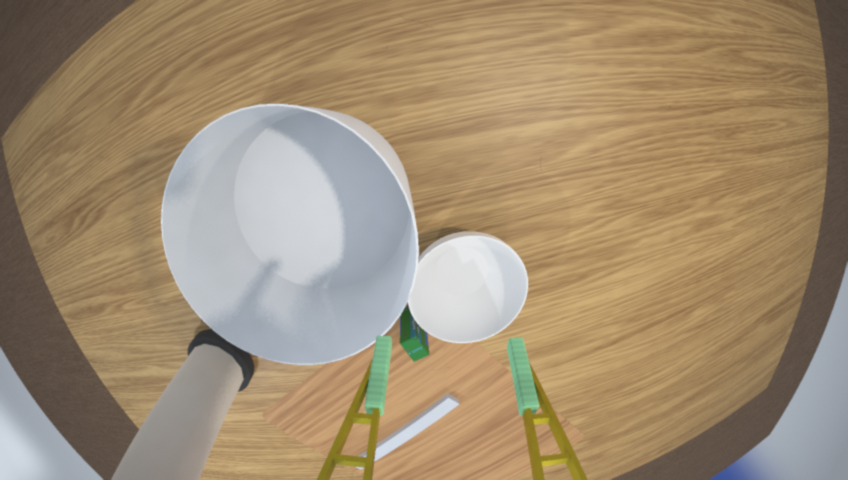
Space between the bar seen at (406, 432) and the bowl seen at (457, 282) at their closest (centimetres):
12.0 cm
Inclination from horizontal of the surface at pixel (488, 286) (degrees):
35°
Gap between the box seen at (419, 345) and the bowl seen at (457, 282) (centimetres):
0.5 cm
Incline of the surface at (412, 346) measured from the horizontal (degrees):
0°
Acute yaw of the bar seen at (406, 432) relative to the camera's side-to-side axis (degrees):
48°
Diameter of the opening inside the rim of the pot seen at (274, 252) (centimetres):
17.6 cm
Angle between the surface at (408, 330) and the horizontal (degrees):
90°
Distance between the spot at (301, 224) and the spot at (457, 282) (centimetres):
16.3 cm
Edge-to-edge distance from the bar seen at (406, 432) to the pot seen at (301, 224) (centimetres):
18.7 cm
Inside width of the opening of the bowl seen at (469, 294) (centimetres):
10.6 cm
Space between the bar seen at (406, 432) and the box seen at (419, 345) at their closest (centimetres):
11.3 cm
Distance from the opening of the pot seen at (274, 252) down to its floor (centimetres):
11.3 cm
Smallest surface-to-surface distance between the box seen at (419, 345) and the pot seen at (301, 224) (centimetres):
4.8 cm
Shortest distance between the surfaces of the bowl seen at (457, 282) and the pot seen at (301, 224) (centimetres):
1.2 cm
